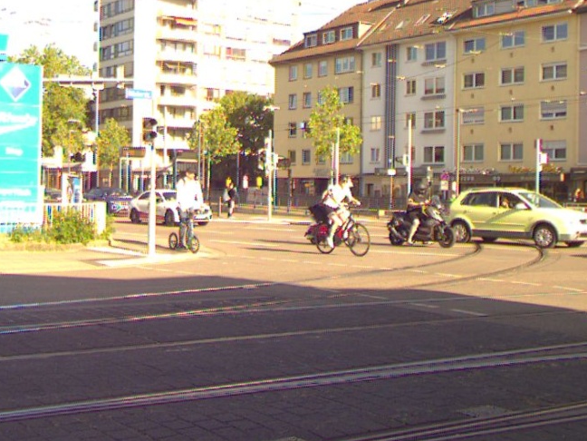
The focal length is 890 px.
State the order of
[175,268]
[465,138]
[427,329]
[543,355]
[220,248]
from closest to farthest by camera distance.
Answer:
[543,355] → [427,329] → [175,268] → [220,248] → [465,138]

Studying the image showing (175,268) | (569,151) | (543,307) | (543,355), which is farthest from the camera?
(569,151)

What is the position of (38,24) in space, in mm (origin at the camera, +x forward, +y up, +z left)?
(31854, 6992, 9464)

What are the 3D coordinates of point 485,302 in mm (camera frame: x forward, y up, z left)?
(11015, -907, -2173)

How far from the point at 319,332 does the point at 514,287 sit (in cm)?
536

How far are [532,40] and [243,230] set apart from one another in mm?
48037

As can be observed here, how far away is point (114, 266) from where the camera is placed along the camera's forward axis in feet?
49.2

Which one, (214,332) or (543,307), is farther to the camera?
(543,307)

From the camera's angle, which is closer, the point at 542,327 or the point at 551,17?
the point at 542,327

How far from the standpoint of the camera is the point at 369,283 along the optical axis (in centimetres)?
1289

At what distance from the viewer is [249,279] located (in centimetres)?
1286

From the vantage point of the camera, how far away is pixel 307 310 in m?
9.76

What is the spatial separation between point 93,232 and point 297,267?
7.00 meters

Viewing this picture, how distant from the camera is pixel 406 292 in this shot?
1184 cm

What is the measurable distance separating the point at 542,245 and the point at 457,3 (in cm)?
5838

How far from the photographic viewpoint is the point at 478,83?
73.7m

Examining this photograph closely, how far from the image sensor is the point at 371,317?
31.4 feet

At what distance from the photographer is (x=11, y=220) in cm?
1815

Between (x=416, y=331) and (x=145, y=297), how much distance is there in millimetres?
3403

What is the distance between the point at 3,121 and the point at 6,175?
117 centimetres

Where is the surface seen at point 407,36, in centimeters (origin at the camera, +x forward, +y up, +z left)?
(7918, 1526, -940)

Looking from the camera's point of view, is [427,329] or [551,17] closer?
[427,329]

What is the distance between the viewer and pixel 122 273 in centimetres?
1357
